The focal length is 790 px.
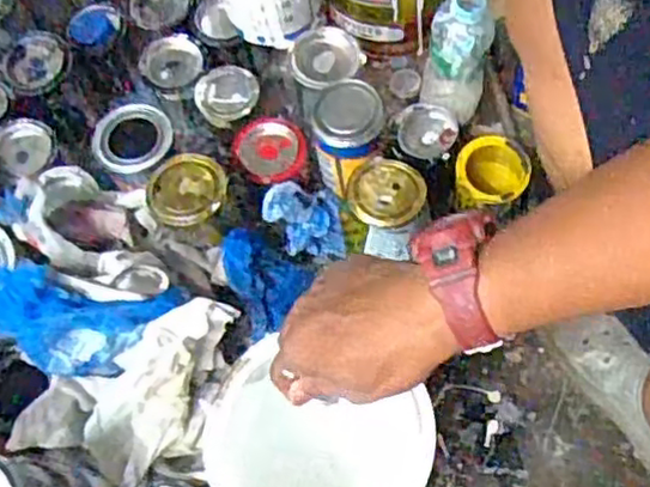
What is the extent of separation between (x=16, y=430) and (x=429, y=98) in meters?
0.505

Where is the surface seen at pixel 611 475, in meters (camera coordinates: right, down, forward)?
(0.272, 0.221, 0.731)

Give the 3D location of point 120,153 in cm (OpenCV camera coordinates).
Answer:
(-19.3, -8.5, 77.9)

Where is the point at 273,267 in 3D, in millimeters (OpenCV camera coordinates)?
(-49, 23, 778)

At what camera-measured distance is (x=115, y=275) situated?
2.276 feet

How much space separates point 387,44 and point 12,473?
581 millimetres

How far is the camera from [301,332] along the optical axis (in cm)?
48.2

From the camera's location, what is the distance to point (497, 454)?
2.456 feet

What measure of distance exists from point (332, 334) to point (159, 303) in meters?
0.291

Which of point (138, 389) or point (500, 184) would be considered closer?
point (138, 389)

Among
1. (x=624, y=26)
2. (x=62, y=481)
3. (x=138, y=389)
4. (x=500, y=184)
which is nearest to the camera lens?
(x=624, y=26)

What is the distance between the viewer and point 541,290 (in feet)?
1.327

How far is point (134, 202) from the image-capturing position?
775 mm

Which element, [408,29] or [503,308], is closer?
[503,308]

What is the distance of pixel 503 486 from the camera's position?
73.6 centimetres

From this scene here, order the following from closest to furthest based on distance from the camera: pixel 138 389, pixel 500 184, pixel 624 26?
pixel 624 26 < pixel 138 389 < pixel 500 184

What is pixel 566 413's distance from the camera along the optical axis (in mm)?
756

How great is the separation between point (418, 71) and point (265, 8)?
0.201m

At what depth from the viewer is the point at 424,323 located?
0.438 m

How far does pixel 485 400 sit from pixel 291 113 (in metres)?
0.381

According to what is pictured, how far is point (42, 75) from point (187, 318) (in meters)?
0.312

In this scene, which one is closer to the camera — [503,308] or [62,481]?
[503,308]

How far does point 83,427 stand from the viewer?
2.432 ft
